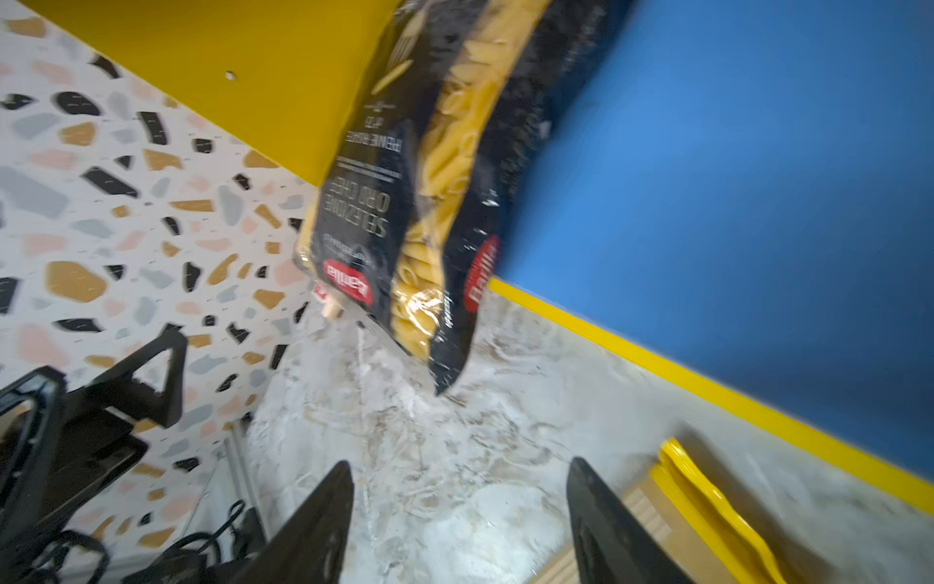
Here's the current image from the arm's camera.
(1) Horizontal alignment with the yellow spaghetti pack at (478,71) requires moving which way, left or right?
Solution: right
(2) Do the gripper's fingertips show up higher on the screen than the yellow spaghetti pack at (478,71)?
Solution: no
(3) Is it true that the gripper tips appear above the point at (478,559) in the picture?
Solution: yes
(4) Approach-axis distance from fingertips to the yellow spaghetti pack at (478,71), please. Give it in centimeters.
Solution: 14.6
